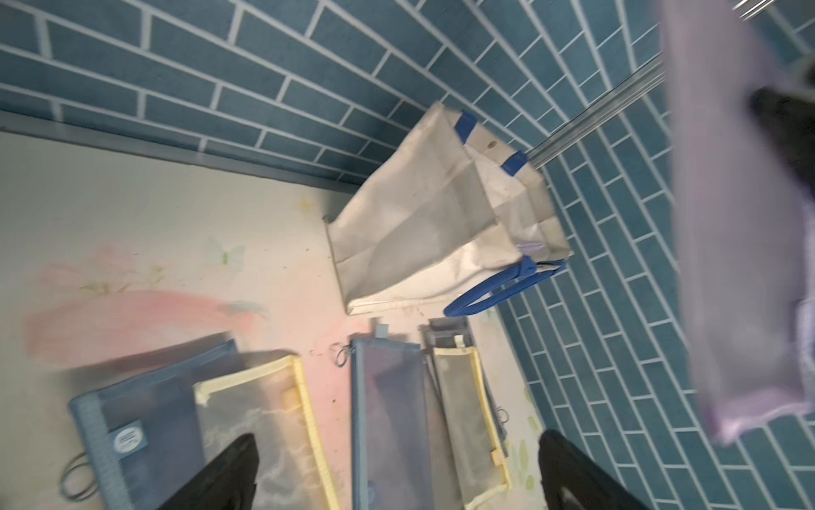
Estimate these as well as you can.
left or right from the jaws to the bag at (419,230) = right
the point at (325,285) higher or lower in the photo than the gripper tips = higher
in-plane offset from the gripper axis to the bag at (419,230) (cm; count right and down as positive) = [3, 3]
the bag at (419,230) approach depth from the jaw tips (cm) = 27
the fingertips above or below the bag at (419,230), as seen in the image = below
